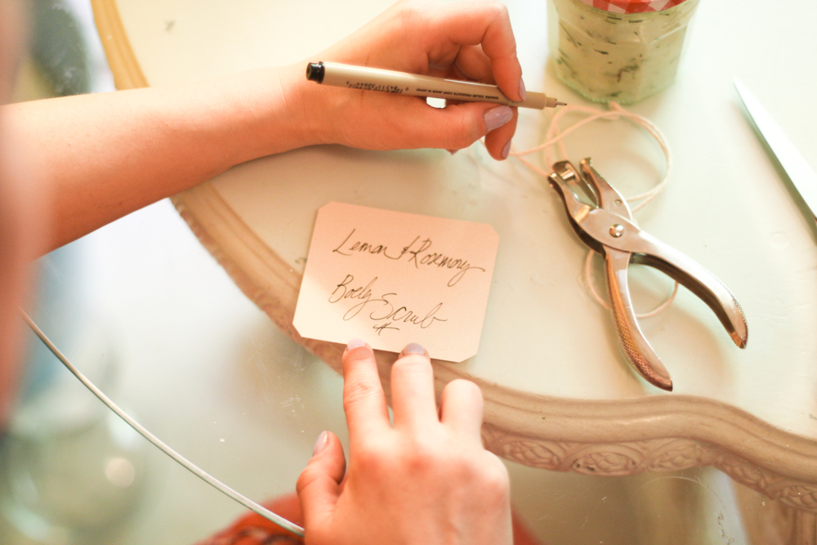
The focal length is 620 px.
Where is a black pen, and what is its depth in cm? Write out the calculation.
Position in the image: (417, 84)
Opposite edges: (306, 69), (564, 104)
Span in the image = √((564 - 306)² + (104 - 69)²) = 260 px
Actual span ≈ 12.5 cm
Depth = focal length · actual span / span in the image = 620 · 12.5 / 260 = 29.8 cm
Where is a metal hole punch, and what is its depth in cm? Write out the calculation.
Position in the image: (636, 248)
Opposite edges: (558, 162), (739, 346)
Span in the image = √((739 - 558)² + (346 - 162)²) = 258 px
Actual span ≈ 12.6 cm
Depth = focal length · actual span / span in the image = 620 · 12.6 / 258 = 30.3 cm
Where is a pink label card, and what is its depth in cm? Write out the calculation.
Position in the image: (397, 281)
Opposite edges: (304, 273), (488, 288)
Span in the image = √((488 - 304)² + (288 - 273)²) = 185 px
Actual span ≈ 9.4 cm
Depth = focal length · actual span / span in the image = 620 · 9.4 / 185 = 31.5 cm
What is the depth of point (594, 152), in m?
0.335
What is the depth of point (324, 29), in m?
0.367
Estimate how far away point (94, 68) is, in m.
0.376
